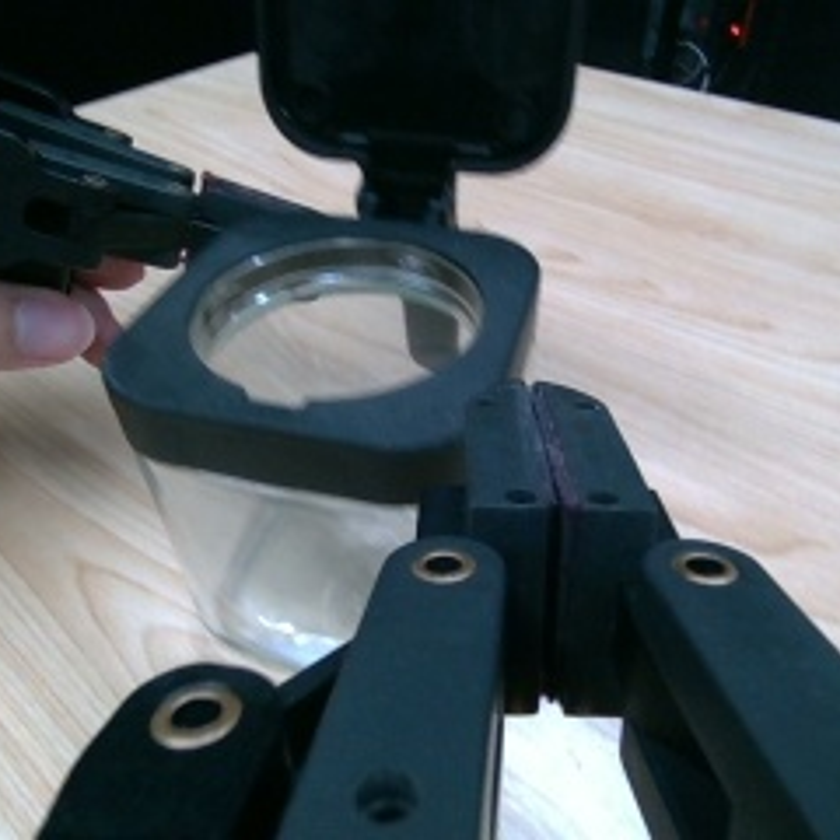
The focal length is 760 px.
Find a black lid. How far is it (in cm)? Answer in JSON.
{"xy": [407, 78], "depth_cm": 15.7}
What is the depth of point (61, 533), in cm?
21.0
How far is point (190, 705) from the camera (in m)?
0.060
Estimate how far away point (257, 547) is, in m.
0.146
